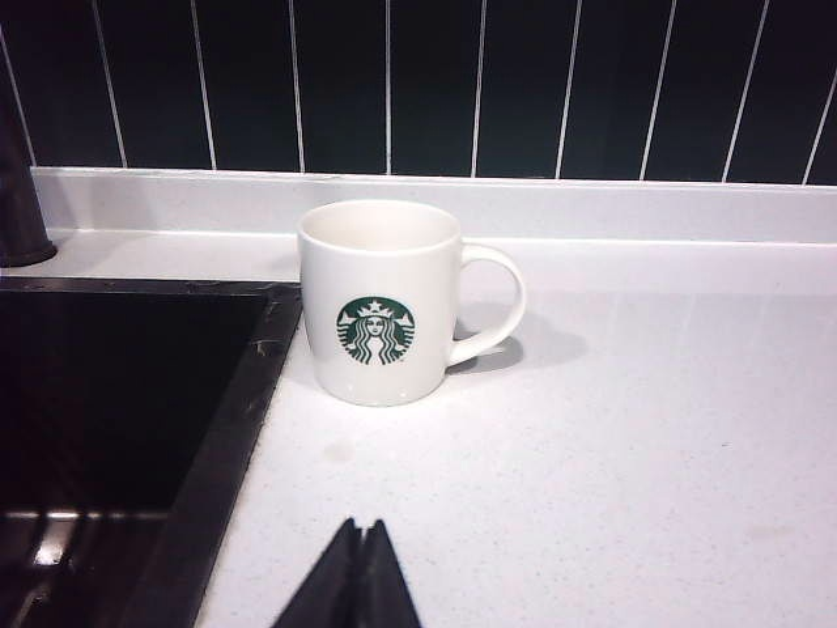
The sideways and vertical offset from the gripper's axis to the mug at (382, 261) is 2 cm left and 4 cm down.
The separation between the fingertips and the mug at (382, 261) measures 19 cm.
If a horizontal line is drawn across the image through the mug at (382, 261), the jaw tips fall below it.
